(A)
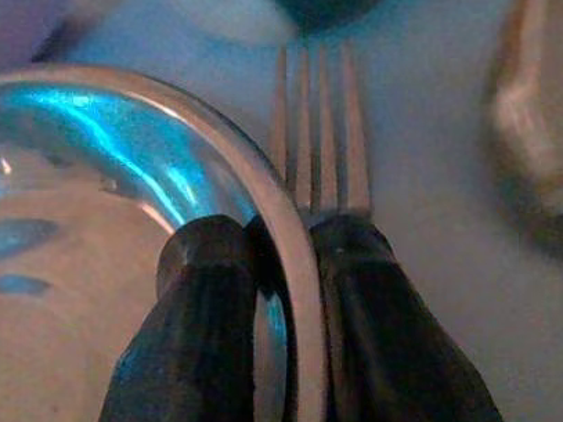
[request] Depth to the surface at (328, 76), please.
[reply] 15.5cm
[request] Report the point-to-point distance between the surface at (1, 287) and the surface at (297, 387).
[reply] 8.5cm
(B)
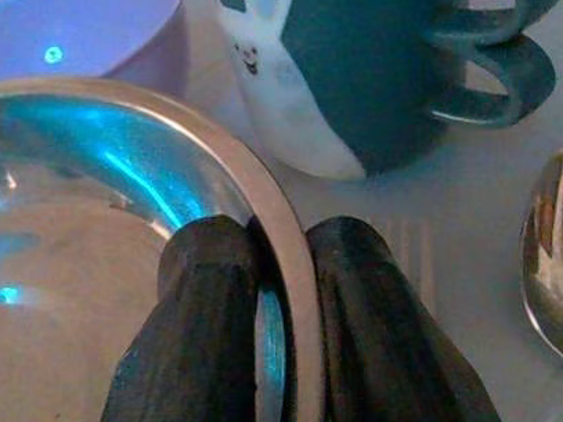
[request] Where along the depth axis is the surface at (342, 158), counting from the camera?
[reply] 18.0cm
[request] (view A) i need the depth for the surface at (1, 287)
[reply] 12.5cm
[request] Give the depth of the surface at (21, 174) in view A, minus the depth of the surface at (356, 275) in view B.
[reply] 5.8cm
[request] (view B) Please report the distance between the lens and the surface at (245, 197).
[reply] 9.8cm
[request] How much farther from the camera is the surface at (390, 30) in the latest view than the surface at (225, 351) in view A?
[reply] 8.5cm
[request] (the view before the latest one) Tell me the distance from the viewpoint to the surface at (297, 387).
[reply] 7.2cm
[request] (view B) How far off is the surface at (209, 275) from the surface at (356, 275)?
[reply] 1.9cm
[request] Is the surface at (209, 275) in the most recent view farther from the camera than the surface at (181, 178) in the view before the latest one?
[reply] No
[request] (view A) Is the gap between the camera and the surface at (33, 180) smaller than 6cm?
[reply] No
